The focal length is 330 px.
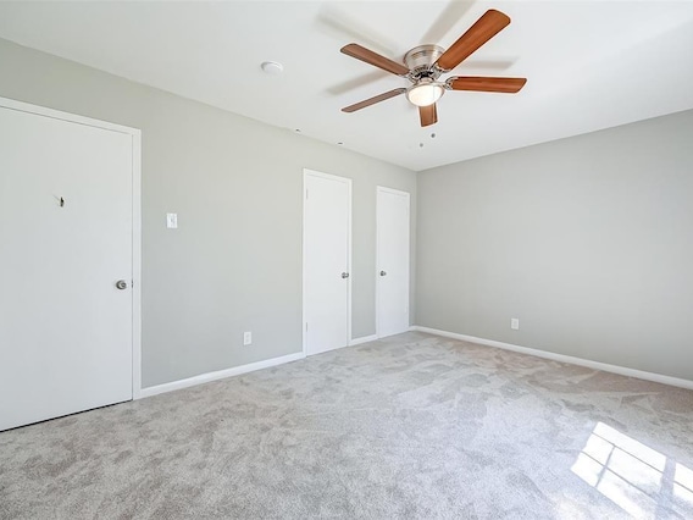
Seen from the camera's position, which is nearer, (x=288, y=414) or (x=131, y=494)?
(x=131, y=494)

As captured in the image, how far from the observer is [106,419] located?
2.27m

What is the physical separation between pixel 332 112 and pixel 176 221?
1.72 meters

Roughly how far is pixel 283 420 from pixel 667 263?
3.70 metres

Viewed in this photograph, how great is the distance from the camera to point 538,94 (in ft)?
8.89

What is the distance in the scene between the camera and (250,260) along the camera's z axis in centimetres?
326

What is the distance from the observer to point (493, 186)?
14.0 ft

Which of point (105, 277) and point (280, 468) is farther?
point (105, 277)

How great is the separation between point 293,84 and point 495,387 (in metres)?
3.07

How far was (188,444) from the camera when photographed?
6.49ft

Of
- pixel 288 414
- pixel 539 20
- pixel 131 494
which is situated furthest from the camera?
pixel 288 414

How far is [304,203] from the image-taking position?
3.68m

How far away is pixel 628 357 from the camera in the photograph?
128 inches

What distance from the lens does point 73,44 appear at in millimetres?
2113

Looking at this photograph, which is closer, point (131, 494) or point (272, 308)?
point (131, 494)

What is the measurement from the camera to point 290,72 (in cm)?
239

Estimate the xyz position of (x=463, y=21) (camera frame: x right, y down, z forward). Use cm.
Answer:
(67, -137, 186)

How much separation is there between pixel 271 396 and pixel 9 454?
155 centimetres

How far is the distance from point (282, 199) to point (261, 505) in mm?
2684

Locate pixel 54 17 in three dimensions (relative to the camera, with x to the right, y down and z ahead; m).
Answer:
(-1.70, -1.41, 1.88)

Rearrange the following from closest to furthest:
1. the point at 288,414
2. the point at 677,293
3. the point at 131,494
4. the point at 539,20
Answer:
the point at 131,494, the point at 539,20, the point at 288,414, the point at 677,293

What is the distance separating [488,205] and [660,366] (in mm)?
2381

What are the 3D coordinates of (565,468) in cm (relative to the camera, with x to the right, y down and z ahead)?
(120, 114, 179)
